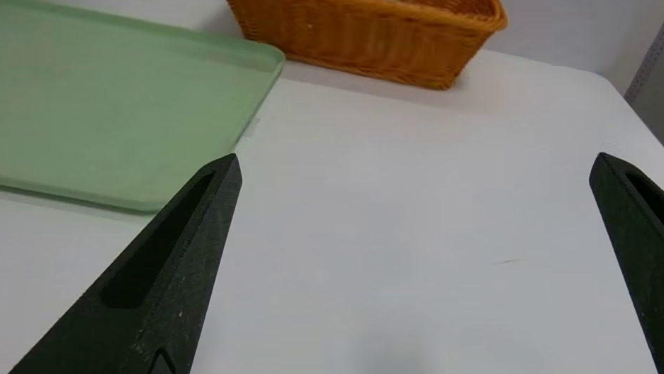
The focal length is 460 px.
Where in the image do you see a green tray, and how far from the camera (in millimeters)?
(59, 86), 391 millimeters

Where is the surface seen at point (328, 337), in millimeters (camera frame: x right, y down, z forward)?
(-1, 75, 231)

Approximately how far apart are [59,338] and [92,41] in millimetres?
466

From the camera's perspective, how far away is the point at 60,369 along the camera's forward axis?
6.5cm

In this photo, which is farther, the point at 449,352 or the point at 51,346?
the point at 449,352

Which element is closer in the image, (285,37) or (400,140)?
(400,140)

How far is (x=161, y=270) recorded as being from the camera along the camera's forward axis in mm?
88

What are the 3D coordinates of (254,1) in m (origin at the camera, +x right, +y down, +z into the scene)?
(-0.073, -0.175, 0.443)

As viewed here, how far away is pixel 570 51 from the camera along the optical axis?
0.59 m

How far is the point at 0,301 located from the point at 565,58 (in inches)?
25.28

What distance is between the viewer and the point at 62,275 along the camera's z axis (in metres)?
0.25

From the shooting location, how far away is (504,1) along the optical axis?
22.43 inches

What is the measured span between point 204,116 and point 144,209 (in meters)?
0.12

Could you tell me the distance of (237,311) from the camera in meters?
0.24

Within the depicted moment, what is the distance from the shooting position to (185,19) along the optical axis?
21.76 inches

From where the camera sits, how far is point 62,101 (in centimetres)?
37.4

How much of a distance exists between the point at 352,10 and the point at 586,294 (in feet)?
1.01

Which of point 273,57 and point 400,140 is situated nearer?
point 400,140
